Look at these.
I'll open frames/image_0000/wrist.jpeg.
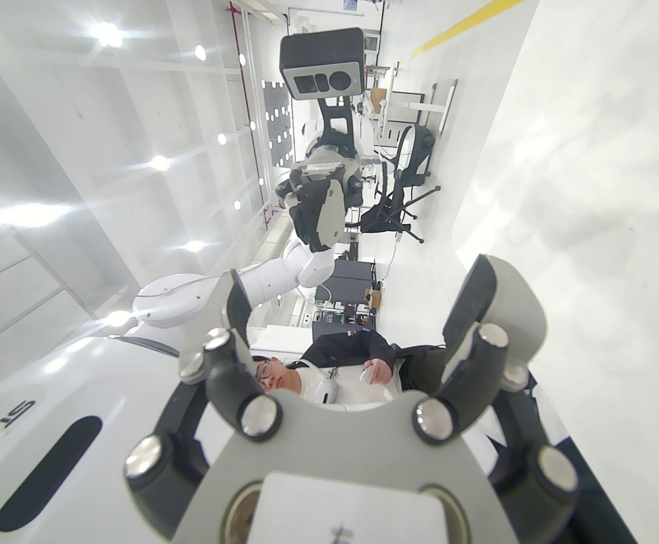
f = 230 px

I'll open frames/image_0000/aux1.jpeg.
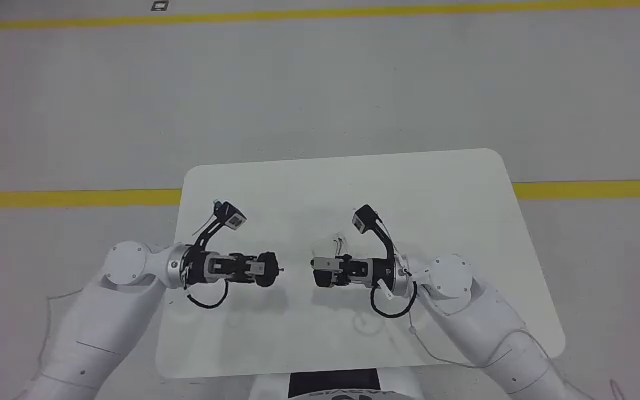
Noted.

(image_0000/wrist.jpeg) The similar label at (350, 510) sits 4.6 cm from the camera.
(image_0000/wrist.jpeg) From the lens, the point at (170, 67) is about 394.1 cm away.
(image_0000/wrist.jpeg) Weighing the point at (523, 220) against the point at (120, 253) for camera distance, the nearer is the point at (523, 220).
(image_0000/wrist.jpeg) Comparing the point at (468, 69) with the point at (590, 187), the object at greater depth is the point at (468, 69).
